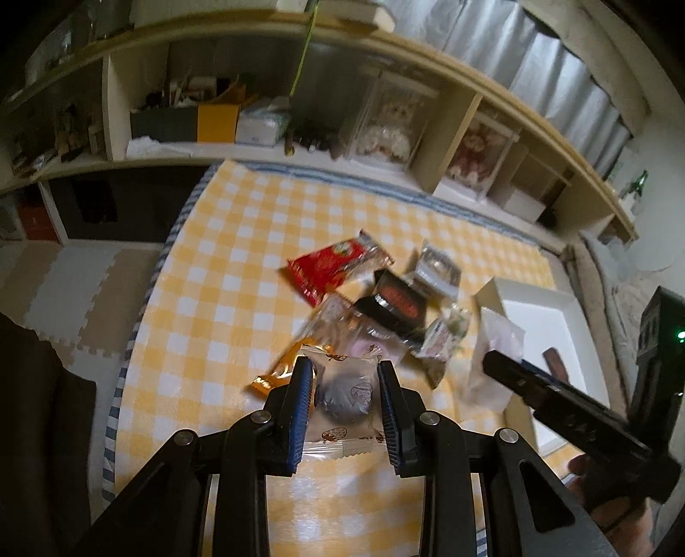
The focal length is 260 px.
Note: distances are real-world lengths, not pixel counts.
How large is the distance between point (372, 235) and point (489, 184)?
0.378 metres

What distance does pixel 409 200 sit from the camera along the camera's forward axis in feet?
1.475

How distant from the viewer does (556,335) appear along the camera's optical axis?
0.404 meters

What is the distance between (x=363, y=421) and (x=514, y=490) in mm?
67

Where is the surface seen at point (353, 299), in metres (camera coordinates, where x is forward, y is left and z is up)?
(0.309, -0.014, -0.002)

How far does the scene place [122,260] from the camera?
0.486 meters

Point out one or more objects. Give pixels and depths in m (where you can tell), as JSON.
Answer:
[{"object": "frosted packet", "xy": [498, 333], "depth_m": 0.191}, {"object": "dark round cake", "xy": [348, 396], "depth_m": 0.106}, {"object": "yellow checked tablecloth", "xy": [223, 274]}]

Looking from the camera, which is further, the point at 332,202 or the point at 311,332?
the point at 332,202

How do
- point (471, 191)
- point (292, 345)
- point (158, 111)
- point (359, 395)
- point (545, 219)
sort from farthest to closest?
point (545, 219), point (471, 191), point (158, 111), point (292, 345), point (359, 395)

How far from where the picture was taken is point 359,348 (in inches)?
10.65

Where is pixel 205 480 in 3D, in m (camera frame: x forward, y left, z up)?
(0.057, 0.040, -0.054)

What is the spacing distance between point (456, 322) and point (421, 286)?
0.226 ft

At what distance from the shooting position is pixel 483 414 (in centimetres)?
27.3

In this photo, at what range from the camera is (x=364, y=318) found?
11.39 inches

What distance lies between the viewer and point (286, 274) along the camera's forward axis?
0.290 meters

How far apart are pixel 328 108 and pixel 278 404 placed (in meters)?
0.675

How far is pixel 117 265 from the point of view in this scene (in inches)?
18.64

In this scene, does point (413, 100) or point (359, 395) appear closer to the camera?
point (359, 395)
